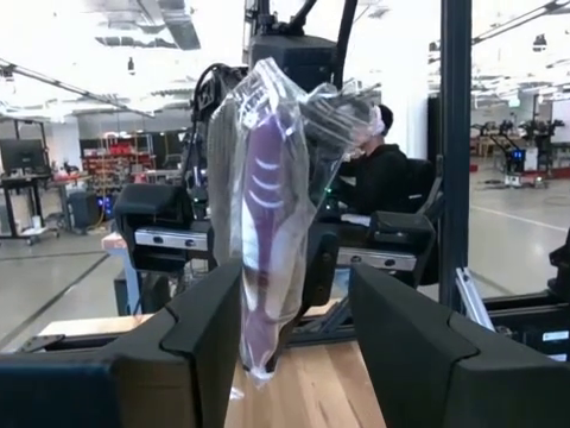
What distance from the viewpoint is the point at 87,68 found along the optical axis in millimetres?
4671

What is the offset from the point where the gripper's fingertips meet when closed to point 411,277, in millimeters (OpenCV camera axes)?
(73, 19, 127)

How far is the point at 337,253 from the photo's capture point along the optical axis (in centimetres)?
21.9

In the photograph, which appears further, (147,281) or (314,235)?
(147,281)

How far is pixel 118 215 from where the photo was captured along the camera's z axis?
220 mm

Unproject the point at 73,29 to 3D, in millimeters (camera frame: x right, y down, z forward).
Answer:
(-2454, -2137, 4286)

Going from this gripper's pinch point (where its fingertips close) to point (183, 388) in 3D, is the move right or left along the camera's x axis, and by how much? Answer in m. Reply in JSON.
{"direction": "left", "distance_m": 0.017}

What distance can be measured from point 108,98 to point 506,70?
16.526 ft

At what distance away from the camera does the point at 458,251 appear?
647 millimetres

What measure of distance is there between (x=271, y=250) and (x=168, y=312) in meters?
0.059

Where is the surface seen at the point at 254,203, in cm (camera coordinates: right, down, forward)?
(-1.0, -0.3, 12.3)

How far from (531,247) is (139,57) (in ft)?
15.852

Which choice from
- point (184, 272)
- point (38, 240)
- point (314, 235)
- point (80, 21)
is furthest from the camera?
point (38, 240)

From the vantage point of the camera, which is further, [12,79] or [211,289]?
[12,79]

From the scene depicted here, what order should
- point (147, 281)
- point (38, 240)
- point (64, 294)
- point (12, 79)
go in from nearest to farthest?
point (147, 281)
point (64, 294)
point (12, 79)
point (38, 240)

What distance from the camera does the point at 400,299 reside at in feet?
0.266

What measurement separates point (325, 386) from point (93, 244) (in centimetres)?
502.5

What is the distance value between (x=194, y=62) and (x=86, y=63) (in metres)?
1.338

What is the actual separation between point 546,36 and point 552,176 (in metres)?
1.727

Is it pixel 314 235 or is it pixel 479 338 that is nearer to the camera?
pixel 479 338

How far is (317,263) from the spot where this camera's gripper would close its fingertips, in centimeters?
10.8

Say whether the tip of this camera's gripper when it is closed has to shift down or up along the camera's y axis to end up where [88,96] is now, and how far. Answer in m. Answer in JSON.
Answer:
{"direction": "up", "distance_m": 1.541}

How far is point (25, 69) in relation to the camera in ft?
14.724

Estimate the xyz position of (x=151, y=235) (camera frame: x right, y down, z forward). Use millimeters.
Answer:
(-81, 13, 227)

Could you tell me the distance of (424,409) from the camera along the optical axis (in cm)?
6.8

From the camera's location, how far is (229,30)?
177.99 inches

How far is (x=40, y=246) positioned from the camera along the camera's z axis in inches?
193.29
